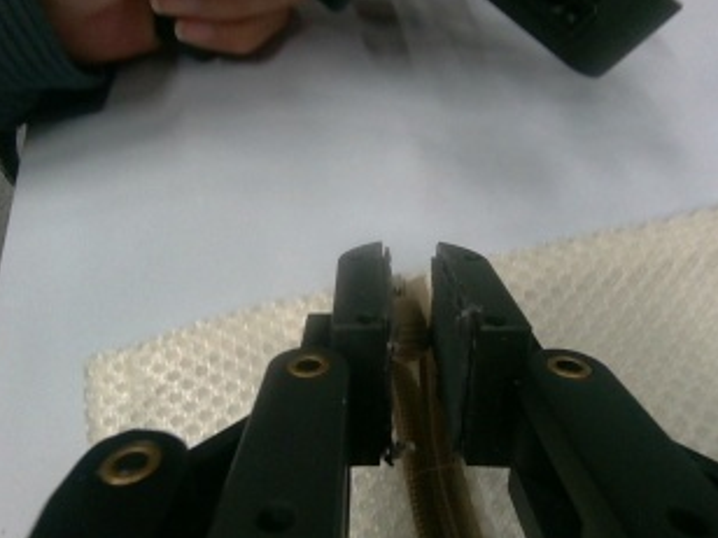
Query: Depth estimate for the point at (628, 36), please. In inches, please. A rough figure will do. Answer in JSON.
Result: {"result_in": 5}
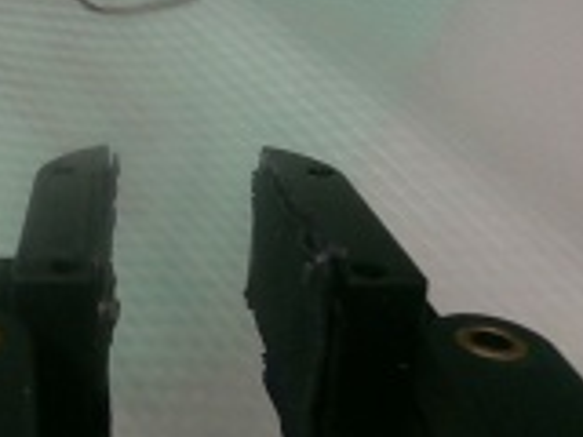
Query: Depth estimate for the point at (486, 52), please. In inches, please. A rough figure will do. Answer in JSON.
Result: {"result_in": 8}
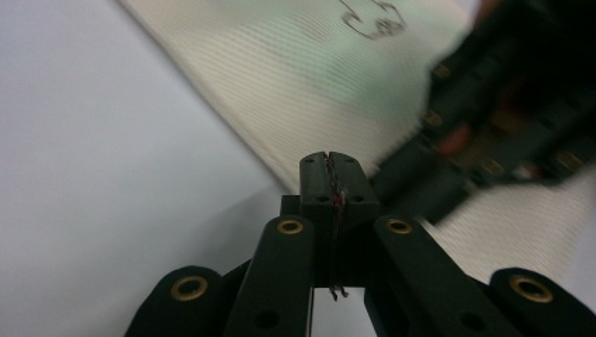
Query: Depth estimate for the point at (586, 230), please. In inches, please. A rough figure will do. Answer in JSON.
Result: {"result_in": 7}
